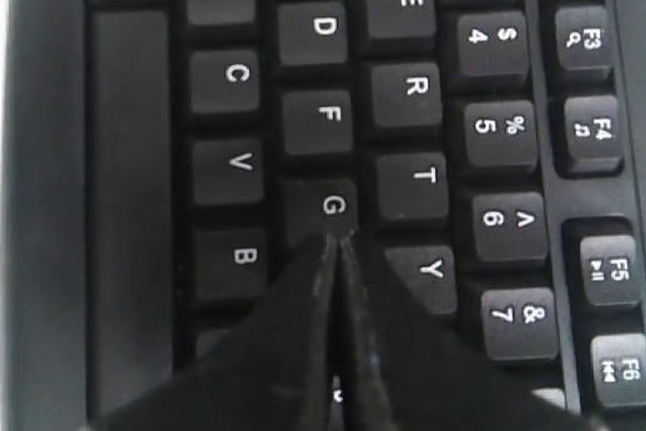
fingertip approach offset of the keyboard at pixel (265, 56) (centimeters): 3.0
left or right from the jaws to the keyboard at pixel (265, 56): left
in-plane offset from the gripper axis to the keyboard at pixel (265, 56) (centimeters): 1.5 to the left; 4.4 up
